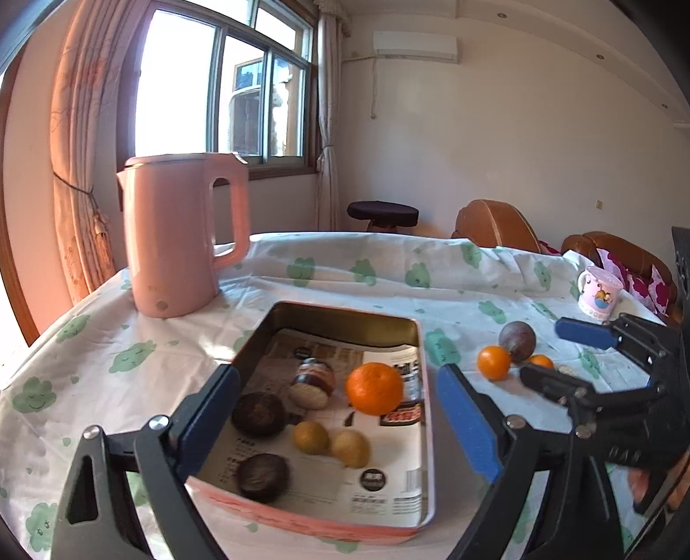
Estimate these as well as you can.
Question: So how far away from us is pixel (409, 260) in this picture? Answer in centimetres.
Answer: 44cm

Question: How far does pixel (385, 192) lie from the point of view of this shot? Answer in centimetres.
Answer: 247cm

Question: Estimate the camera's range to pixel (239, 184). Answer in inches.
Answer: 13in

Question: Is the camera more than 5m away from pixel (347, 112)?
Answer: no

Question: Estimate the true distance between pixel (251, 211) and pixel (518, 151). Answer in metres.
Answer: 2.36m

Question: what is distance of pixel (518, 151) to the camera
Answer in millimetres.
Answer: 1904mm

